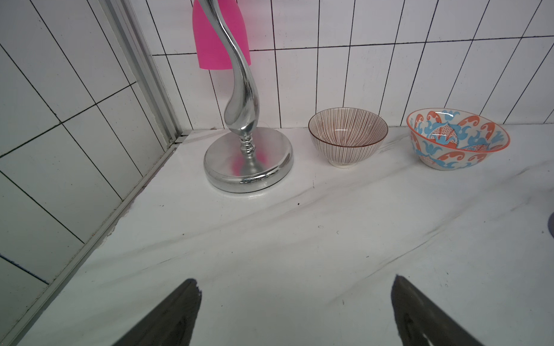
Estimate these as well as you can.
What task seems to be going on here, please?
Possibly handling items on a counter
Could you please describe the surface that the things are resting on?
A white, marble-look countertop
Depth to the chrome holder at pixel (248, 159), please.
314 mm
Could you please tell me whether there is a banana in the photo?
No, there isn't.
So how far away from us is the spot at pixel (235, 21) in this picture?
315 mm
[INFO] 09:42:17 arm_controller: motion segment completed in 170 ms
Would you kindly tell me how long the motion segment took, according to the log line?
170 ms
